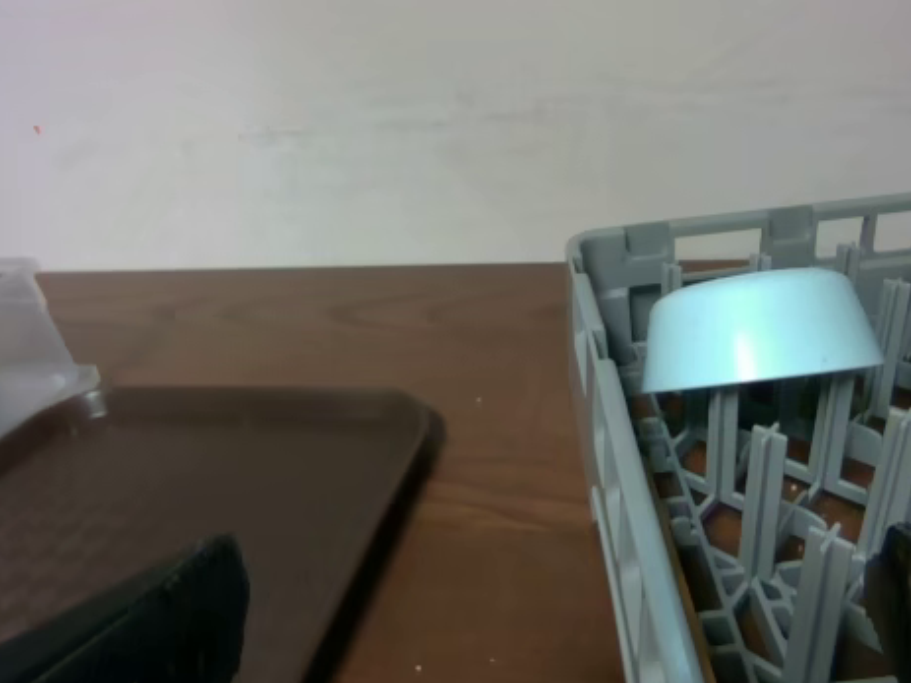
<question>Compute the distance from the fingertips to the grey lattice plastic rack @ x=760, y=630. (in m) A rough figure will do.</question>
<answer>0.21 meters.</answer>
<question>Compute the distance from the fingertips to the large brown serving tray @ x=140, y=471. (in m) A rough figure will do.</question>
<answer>0.41 meters.</answer>
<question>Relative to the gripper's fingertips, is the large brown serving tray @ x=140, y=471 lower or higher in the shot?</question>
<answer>Higher.</answer>
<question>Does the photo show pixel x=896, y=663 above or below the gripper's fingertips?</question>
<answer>Below.</answer>
